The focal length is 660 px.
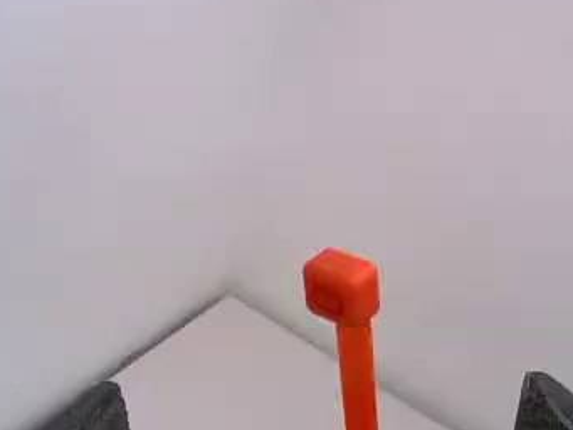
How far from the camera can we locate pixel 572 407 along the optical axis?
0.258 feet

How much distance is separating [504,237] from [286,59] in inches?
14.85

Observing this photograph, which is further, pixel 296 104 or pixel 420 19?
pixel 296 104

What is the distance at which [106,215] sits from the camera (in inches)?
26.55

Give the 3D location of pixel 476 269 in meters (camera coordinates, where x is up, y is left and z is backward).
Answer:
(-0.075, -0.261, -0.896)

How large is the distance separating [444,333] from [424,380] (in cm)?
8.5

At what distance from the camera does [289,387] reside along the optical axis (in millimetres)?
934

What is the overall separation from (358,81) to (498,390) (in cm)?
47.7

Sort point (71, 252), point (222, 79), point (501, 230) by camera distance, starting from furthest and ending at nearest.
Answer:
point (501, 230), point (222, 79), point (71, 252)

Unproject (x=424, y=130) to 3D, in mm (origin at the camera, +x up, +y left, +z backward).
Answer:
(115, -187, -876)

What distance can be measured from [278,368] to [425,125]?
404mm

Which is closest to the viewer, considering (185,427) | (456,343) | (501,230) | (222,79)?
(222,79)

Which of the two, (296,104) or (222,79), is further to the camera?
(296,104)

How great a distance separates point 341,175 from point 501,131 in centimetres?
23.5

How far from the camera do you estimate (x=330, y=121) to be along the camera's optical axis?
93.4 centimetres

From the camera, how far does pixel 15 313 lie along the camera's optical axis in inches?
24.52

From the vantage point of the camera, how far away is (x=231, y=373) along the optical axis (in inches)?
36.01

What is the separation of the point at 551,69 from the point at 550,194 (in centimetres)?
15.8

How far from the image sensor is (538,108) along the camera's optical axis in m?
0.805

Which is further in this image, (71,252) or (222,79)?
(222,79)

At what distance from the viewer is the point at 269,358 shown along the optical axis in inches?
38.30

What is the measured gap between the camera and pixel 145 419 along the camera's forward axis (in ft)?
2.602

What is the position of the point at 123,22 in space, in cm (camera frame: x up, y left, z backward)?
(16.3, 13.7, -55.2)
